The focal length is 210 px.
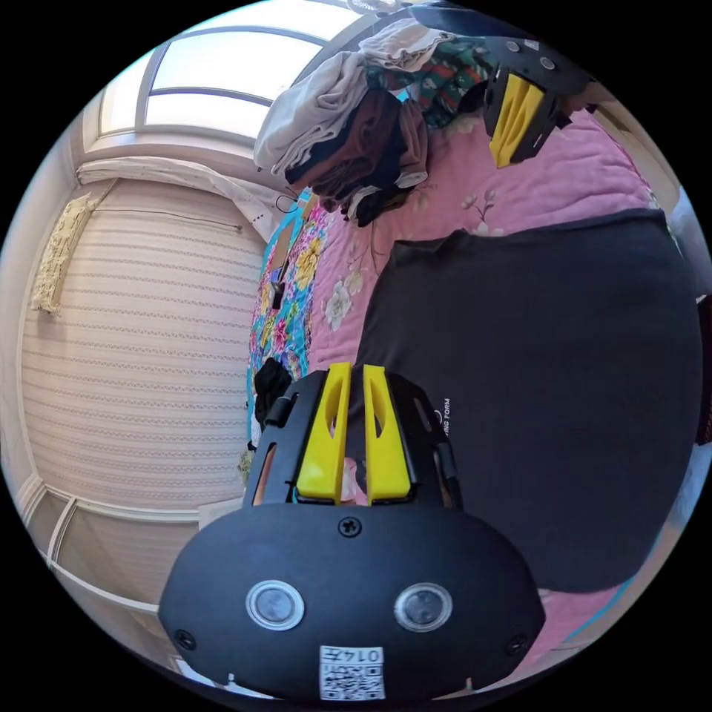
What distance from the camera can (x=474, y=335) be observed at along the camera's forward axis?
0.237 meters

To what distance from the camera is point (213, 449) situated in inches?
50.86

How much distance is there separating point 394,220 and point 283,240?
93.5 centimetres

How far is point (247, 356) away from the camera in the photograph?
1.479 meters

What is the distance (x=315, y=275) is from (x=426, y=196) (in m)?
0.426

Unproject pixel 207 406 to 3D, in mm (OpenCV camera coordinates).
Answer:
(-1126, 320, 1288)

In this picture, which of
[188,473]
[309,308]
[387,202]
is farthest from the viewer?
[188,473]

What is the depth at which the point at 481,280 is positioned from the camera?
0.223 m

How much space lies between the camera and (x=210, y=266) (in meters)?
1.256

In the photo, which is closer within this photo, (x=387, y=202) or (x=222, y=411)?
(x=387, y=202)

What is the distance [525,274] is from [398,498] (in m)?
0.258

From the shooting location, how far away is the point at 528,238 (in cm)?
17.0

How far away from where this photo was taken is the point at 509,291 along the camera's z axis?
0.196 metres

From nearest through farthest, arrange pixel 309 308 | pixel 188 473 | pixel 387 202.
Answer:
pixel 387 202
pixel 309 308
pixel 188 473

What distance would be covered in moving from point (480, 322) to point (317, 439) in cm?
23.9

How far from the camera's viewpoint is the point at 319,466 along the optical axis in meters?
0.067

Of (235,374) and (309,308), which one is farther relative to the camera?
(235,374)

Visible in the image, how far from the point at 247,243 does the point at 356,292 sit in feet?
5.162

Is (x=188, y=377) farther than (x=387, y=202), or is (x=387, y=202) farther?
(x=188, y=377)

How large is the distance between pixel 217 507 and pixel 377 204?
2.094 meters

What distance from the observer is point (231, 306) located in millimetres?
1390

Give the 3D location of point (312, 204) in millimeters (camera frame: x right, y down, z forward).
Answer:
(-203, -697, 744)

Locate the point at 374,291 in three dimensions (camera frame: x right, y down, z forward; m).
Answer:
(0.030, -0.140, 0.393)
